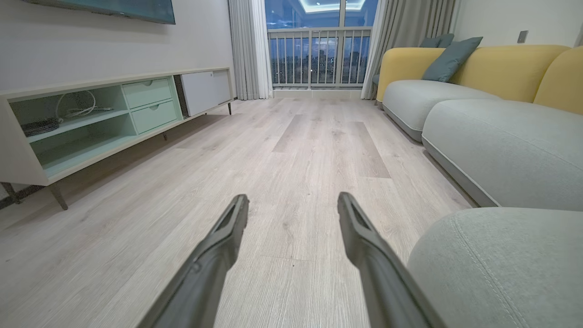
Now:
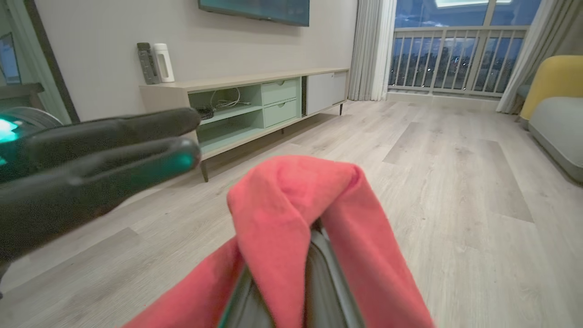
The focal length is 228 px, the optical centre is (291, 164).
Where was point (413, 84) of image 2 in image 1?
[294, 81]
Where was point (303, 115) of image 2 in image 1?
[185, 117]
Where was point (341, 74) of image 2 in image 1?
[221, 73]
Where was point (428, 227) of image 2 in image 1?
[313, 200]
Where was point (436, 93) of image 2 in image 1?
[313, 87]
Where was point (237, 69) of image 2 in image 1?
[88, 70]
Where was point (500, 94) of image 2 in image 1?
[361, 84]
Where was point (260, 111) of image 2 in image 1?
[127, 116]
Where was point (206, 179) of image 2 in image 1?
[64, 207]
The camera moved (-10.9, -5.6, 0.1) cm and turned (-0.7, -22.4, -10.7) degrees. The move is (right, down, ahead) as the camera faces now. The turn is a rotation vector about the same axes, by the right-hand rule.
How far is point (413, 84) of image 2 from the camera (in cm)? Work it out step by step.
Match in image 1: (294, 81)
Lens distortion: small
Without the rotation = (294, 81) rotated by (0.7, 22.4, 10.7) degrees = (406, 80)
Parallax in x = 406 - 413 = -7 px, too small to triangulate
Depth by eye: about 358.1 cm
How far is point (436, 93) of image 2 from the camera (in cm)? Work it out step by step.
Match in image 1: (313, 87)
Lens distortion: small
Without the rotation = (313, 87) rotated by (0.7, 22.4, 10.7) degrees = (429, 88)
Parallax in x = 429 - 436 = -7 px, too small to triangulate
Depth by eye: about 346.8 cm
